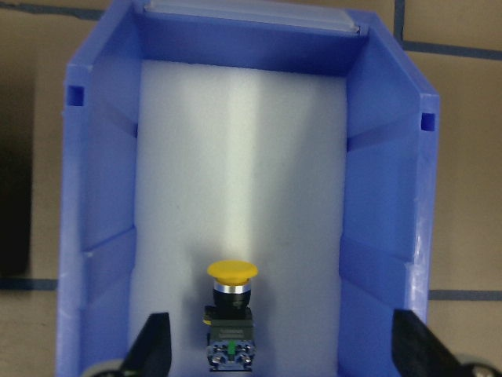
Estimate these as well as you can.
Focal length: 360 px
The range from the camera to the yellow button is 10.8 in.
The TCP must translate sideways to align with the yellow button, by 1.1 in to the left.
